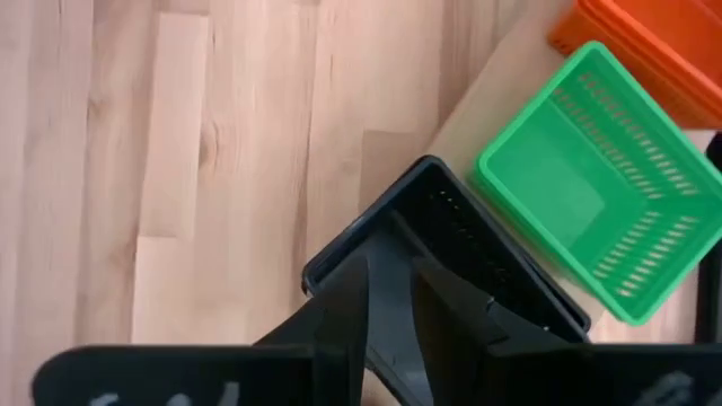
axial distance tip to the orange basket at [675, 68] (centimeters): 15.1
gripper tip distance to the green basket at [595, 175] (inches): 10.4
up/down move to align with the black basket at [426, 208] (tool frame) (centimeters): down 3.5
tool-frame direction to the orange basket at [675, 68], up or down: up
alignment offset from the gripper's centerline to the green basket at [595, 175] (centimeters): right 18.0; down 2.6
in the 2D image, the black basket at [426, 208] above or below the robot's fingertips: above
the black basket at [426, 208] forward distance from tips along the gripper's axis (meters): 0.140
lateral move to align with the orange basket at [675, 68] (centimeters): right 18.9
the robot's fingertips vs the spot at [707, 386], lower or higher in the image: higher
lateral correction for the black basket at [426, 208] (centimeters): right 3.6
